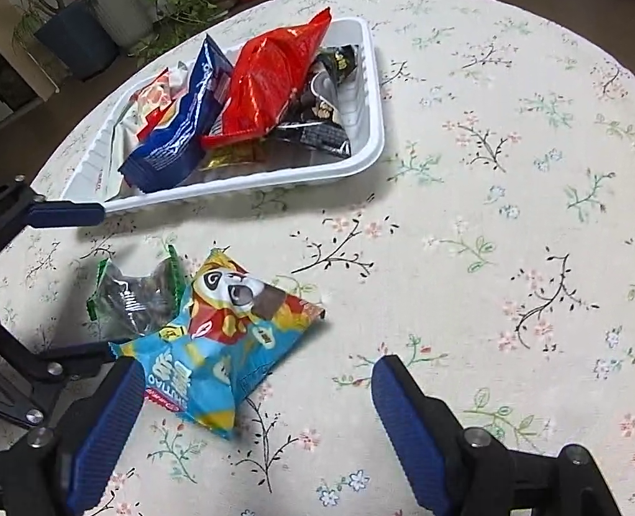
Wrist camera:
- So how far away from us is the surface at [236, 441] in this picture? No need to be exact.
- That's 17 cm.
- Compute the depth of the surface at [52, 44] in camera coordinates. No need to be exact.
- Approximately 183 cm.
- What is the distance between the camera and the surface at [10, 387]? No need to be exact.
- Roughly 13 cm.
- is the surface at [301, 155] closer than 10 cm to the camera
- No.
